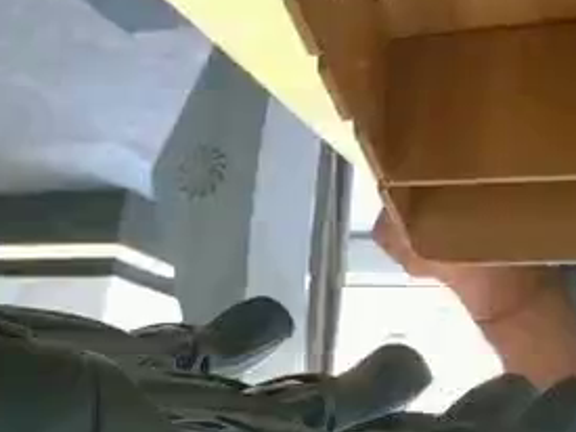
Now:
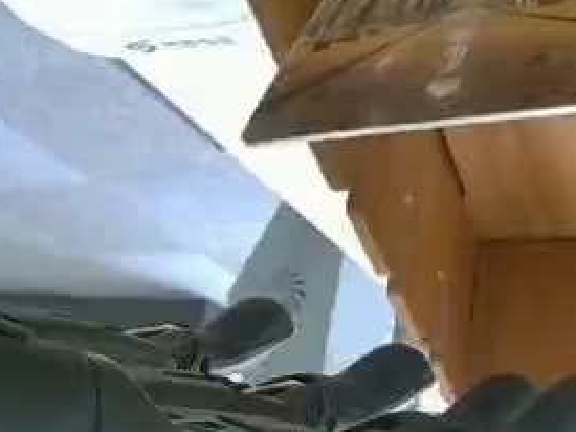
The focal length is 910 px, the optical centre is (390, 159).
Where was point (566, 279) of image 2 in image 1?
[465, 63]
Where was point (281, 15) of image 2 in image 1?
out of view
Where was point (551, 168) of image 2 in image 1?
out of view
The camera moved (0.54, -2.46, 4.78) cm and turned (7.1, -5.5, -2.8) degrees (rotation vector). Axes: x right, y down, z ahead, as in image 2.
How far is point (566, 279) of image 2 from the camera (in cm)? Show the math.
Match in image 1: (465, 63)
Lens distortion: small
Without the rotation = (465, 63) rotated by (-7.1, 5.5, 2.8) degrees = (555, 182)
Shift in y = 182 − 279 = -97 px
Pixels from centre = 182 − 159 = 23 px
Depth = (focal length × move down − pixels from centre × move ahead) / shift = (910 × (-2.46) − 23 × 4.78) / (-97) = (-2238.6 − 109.94) / (-97) = -2348.54 / (-97) = 24.2 cm
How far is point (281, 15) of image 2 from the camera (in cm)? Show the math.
Match in image 1: out of view, so can't triangulate
Depth ≈ 17.1 cm
